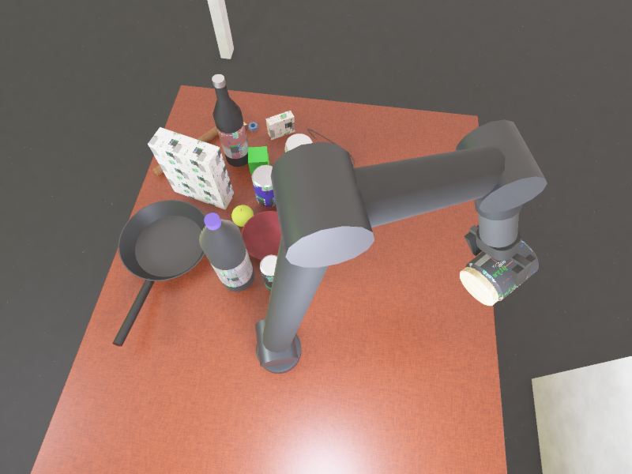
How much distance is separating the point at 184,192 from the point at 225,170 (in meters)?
0.175

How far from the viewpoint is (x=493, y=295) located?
64.2 centimetres

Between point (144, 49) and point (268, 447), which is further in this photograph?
point (144, 49)

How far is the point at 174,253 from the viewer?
1.053 meters

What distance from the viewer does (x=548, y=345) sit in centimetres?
161.4

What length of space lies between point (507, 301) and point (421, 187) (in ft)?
5.022

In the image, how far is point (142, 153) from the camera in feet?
6.624

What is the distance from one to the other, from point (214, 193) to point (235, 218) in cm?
8.8

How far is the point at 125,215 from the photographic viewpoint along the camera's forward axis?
1.855 metres

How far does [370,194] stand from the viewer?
1.181 ft

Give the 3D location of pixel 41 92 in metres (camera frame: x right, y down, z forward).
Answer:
(-1.553, -0.816, 2.197)

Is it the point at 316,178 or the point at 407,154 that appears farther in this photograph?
the point at 407,154

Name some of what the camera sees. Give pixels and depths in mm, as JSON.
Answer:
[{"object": "bowl", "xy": [262, 235], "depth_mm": 1083}, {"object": "jar", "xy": [493, 276], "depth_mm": 640}, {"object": "pan", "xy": [159, 249], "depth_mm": 1059}, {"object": "cube", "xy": [257, 157], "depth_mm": 1138}]

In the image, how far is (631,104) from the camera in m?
2.231

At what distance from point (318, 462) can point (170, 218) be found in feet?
2.405

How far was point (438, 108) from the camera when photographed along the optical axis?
7.194ft

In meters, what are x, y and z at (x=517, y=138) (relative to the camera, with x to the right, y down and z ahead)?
(0.249, -0.122, 0.480)

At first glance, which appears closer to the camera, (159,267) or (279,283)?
(279,283)
